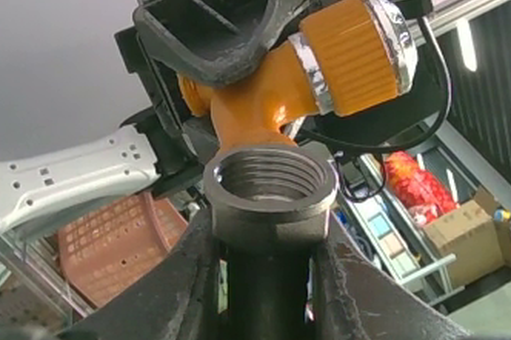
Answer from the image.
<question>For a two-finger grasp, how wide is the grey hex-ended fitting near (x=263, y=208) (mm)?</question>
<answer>About 24 mm across.</answer>
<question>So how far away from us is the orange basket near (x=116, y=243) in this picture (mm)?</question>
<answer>Looks like 928 mm.</answer>
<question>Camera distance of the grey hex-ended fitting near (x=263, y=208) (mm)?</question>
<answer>It's about 109 mm away.</answer>
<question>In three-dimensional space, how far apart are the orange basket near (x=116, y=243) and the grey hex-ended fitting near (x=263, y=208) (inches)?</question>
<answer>Estimated: 34.1 in.</answer>
